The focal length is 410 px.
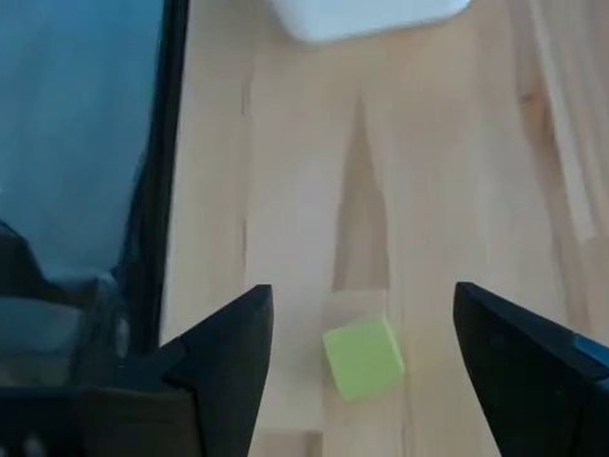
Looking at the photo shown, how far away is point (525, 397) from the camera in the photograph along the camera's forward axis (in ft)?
0.233

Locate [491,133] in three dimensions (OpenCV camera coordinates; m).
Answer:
(0.104, -0.052, 0.222)

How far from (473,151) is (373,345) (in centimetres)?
12.1

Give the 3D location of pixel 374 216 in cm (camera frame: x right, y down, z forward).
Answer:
(3.9, -0.7, 22.6)

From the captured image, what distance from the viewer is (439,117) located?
0.232 m

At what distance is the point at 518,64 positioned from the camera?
229 millimetres

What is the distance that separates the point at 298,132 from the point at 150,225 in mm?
109

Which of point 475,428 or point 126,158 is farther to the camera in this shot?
point 126,158

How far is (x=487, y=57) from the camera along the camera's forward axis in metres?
0.235

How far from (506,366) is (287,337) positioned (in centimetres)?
15.3

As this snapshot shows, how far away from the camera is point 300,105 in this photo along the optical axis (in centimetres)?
25.8

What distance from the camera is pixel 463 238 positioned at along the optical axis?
8.27 inches

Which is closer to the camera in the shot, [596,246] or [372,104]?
[596,246]

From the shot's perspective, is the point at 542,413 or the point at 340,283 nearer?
the point at 542,413

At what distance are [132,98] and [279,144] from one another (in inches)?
4.73

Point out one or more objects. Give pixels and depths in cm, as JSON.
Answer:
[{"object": "yellow-green cube", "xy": [362, 358], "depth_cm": 18.1}]

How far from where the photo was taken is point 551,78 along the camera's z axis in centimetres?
22.2

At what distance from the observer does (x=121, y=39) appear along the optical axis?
1.031 ft
